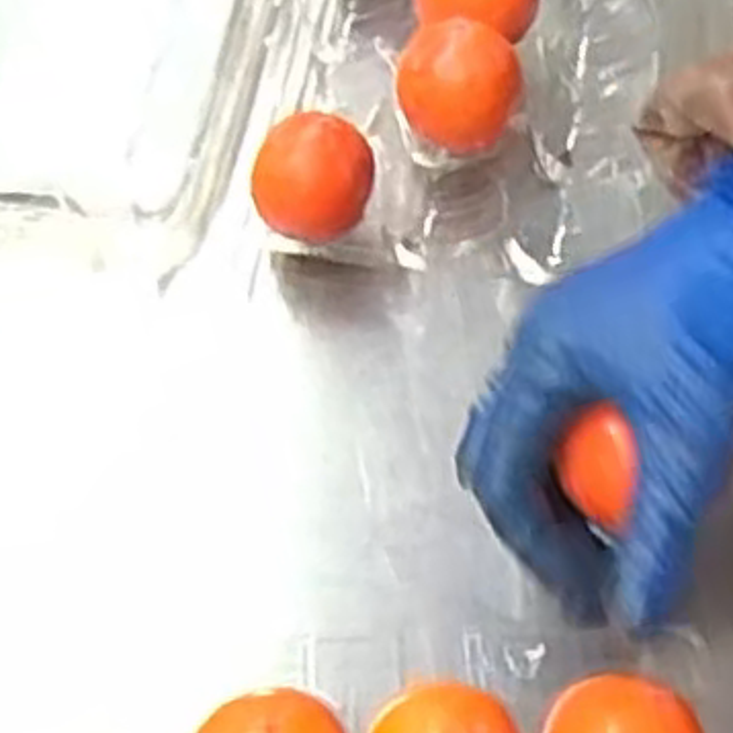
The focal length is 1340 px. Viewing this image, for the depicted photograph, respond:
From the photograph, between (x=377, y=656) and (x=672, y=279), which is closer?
(x=672, y=279)

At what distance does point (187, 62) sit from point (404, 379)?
0.176 metres

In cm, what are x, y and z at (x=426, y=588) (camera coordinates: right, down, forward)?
(1.9, 7.1, 43.6)

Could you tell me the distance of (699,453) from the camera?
0.333 metres

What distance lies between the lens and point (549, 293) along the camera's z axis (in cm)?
36.6

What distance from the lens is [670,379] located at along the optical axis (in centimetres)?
33.5

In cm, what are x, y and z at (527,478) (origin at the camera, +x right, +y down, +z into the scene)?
(4.2, 2.9, 35.3)

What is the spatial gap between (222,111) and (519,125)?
0.380ft

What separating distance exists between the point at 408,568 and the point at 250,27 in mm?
235

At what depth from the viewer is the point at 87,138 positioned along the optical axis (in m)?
0.533

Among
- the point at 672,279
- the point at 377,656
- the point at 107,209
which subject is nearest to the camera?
the point at 672,279

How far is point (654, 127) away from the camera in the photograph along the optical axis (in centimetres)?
40.5

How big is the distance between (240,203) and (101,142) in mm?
72

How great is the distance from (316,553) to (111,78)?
8.96 inches

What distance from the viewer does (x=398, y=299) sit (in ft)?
1.629

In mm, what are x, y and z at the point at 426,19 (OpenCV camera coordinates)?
(22, -128, 494)

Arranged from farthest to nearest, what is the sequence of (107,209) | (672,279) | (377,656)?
(107,209) > (377,656) > (672,279)

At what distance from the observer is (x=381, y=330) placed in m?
0.492

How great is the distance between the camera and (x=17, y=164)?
51.7 centimetres

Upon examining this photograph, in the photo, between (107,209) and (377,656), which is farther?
(107,209)

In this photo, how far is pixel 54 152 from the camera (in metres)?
0.526
